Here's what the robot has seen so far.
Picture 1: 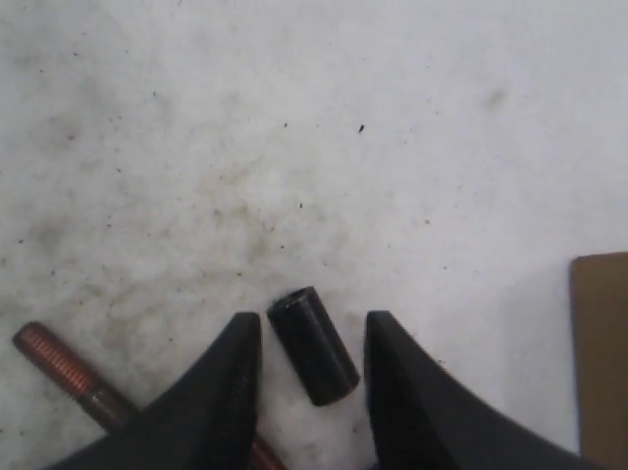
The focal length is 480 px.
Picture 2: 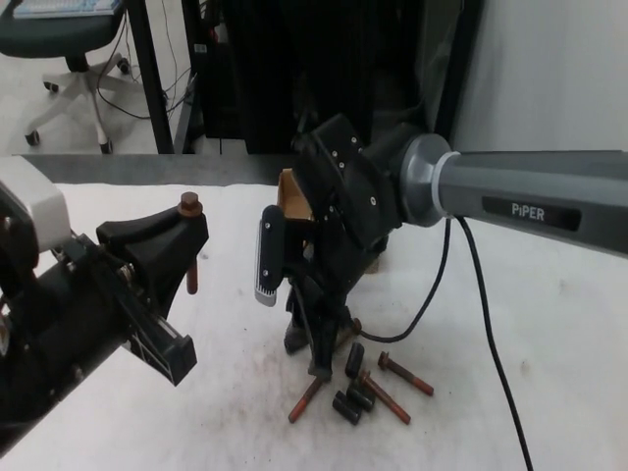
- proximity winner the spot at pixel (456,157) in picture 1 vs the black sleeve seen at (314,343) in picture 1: the black sleeve seen at (314,343) in picture 1
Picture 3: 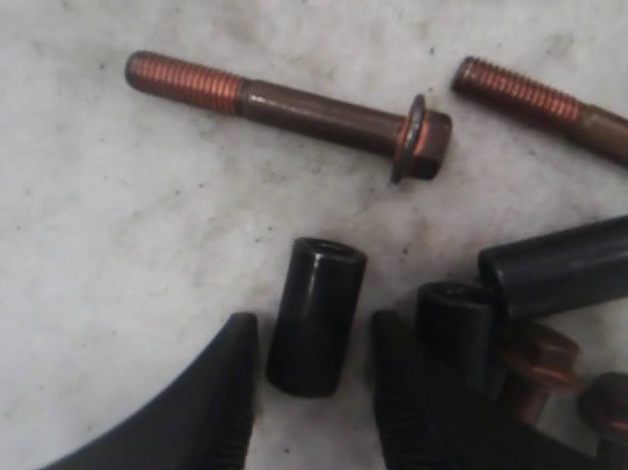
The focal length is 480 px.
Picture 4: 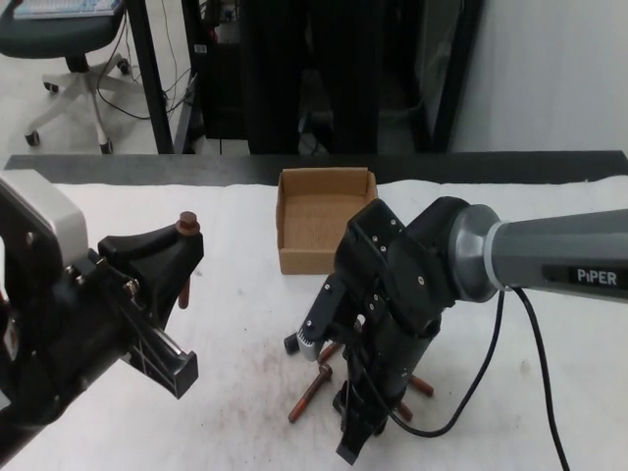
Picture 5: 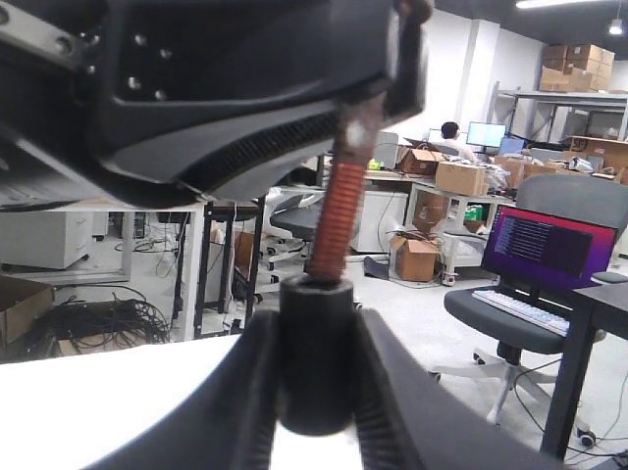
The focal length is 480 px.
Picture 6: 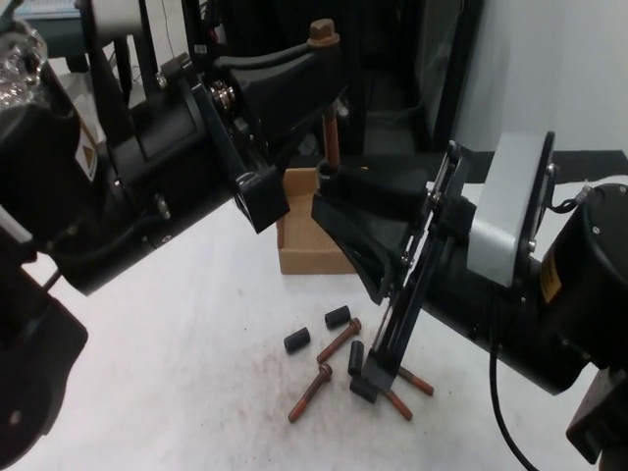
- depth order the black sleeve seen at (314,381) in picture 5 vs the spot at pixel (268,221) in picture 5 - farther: the spot at pixel (268,221) in picture 5
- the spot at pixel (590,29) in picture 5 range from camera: 560.3 cm
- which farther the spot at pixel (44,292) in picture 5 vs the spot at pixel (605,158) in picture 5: the spot at pixel (605,158) in picture 5
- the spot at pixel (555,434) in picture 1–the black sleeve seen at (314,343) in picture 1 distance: 10.1 cm
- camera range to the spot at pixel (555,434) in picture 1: 17.6 cm
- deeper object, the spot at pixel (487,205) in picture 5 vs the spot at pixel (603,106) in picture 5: the spot at pixel (603,106) in picture 5
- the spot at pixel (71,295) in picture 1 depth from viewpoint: 15.1 cm
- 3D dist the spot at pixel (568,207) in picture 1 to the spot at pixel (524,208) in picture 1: 1.8 cm
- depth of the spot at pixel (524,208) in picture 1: 18.1 cm
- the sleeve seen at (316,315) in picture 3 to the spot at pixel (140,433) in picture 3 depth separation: 3.7 cm
